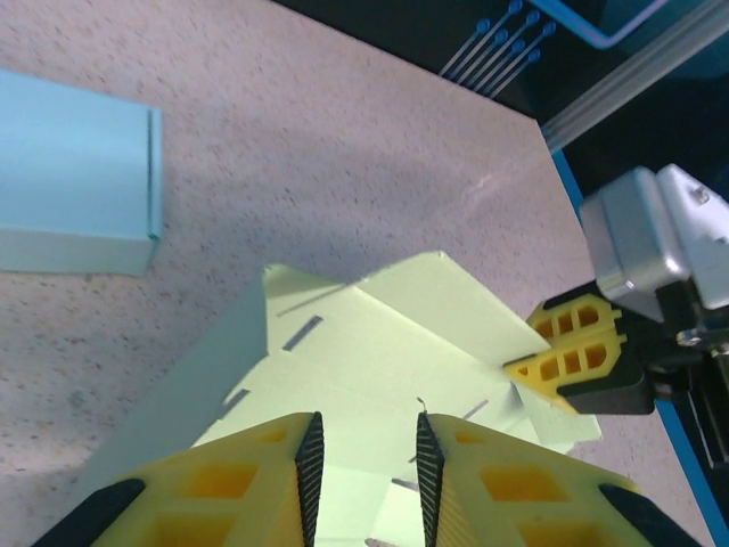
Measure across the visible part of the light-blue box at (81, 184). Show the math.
Actual size ~ 11.1 cm
Edges: (81, 90), (81, 272)
Size in pixels = 272 - 90 = 182 px
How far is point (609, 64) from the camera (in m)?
0.677
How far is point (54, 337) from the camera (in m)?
0.244
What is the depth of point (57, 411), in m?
0.231
